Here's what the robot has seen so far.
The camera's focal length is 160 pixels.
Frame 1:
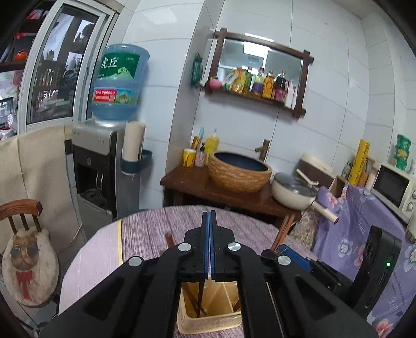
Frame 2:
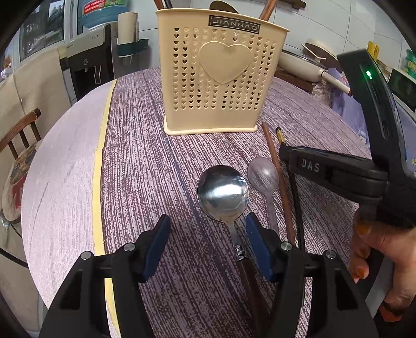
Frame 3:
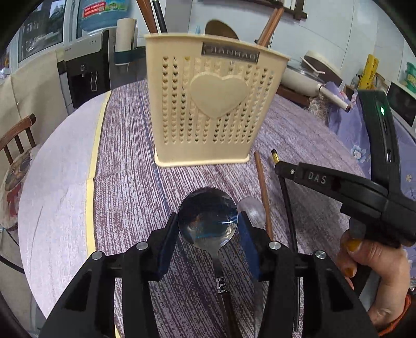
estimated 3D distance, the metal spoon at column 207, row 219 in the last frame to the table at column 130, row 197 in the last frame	10.0 cm
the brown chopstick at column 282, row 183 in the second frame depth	15.9 cm
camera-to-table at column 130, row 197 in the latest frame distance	16.2 cm
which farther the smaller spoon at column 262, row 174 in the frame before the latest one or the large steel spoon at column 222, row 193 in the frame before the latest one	The smaller spoon
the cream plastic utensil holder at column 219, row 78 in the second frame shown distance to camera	14.8 cm
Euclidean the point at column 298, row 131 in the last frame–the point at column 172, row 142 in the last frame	30.3 cm
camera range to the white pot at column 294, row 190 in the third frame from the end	72.0 cm
